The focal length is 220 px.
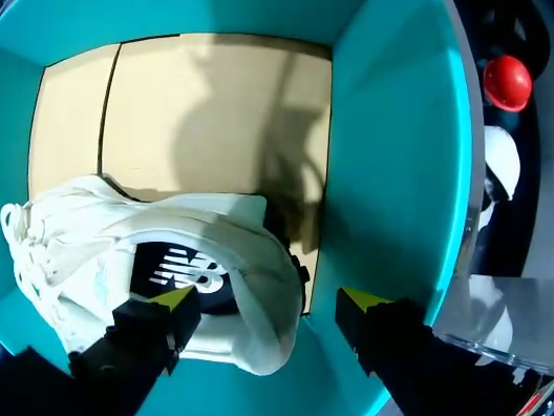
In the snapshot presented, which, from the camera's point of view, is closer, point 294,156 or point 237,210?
point 237,210

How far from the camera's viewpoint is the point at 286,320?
8.2cm

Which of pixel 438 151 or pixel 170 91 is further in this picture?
pixel 170 91

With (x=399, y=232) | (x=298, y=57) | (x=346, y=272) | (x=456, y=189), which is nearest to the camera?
(x=456, y=189)

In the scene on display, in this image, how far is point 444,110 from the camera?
0.061 meters

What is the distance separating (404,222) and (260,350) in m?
0.080

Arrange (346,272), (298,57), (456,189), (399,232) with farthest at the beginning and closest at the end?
1. (298,57)
2. (346,272)
3. (399,232)
4. (456,189)

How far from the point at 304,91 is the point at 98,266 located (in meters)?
0.194

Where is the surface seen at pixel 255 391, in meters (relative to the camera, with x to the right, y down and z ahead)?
(-0.015, 0.128, 0.116)

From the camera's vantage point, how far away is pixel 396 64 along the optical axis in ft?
0.281

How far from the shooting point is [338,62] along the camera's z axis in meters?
0.159

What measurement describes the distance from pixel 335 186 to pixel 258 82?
109 mm

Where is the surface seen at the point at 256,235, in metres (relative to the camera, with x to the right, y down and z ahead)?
(-0.011, 0.015, 0.120)

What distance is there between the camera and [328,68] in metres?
0.173

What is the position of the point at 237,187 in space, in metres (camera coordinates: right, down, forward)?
(-0.032, -0.017, 0.181)

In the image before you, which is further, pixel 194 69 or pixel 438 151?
pixel 194 69

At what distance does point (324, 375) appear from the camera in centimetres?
13.1

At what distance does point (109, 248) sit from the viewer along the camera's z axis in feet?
0.262

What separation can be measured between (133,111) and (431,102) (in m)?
0.216

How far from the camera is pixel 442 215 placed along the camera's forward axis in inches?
2.58

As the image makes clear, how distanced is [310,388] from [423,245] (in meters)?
0.128

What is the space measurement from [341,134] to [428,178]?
0.098 meters

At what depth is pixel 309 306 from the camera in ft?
0.680
